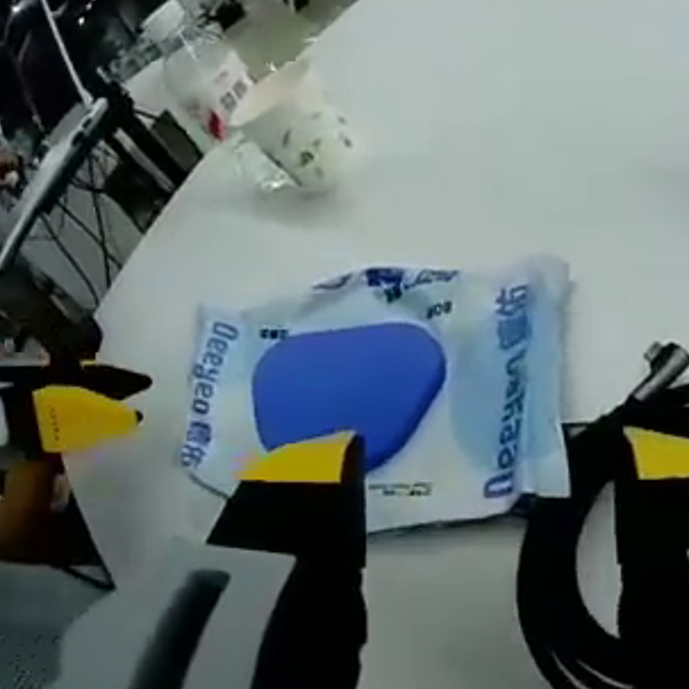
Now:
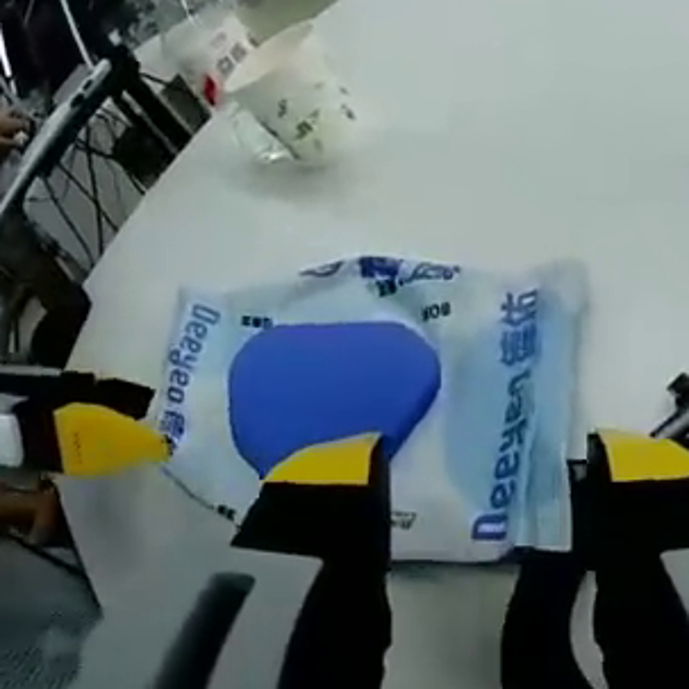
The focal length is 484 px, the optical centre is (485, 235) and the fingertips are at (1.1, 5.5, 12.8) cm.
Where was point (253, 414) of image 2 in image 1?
[277, 417]
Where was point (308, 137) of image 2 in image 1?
[310, 165]
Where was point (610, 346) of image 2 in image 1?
[592, 325]
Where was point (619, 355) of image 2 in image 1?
[600, 332]
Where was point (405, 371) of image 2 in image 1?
[415, 364]
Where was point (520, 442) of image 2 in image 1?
[519, 412]
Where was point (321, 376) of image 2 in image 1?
[339, 375]
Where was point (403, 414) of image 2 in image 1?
[415, 400]
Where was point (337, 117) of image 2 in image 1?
[336, 145]
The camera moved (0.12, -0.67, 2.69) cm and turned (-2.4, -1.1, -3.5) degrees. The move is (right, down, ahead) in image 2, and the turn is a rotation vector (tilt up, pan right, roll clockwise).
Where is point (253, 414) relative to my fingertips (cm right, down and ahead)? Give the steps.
Same point in image 1: (277, 417)
Lens distortion: too large to triangulate
Estimated depth ≈ 17.9 cm
Right of the camera ≈ -9.9 cm
Down from the camera ≈ 7.7 cm
From the fingertips = (right, down, depth) − fingertips = (-9.9, 7.7, 17.9) − (1.1, 5.5, 12.8) = (-11.0, 2.2, 5.1) cm
Between the fingers? no
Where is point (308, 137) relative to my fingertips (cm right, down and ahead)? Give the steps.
Same point in image 1: (310, 165)
Lens distortion: too large to triangulate
Estimated depth ≈ 27.2 cm
Right of the camera ≈ -10.6 cm
Down from the camera ≈ -5.9 cm
From the fingertips = (right, down, depth) − fingertips = (-10.6, -5.9, 27.2) − (1.1, 5.5, 12.8) = (-11.7, -11.4, 14.4) cm
Between the fingers? no
